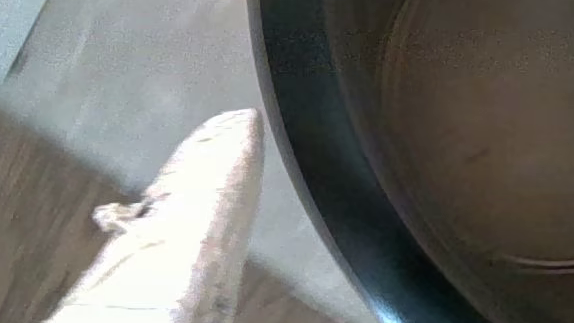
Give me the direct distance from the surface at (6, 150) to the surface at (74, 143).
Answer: It comes to 5.2 cm.
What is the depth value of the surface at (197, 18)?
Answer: Estimated at 47.5 cm.
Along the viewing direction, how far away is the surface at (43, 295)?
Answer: The depth is 50.9 cm.
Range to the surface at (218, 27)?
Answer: Its depth is about 47.1 cm.
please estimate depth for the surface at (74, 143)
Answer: Roughly 49.9 cm from the viewpoint.
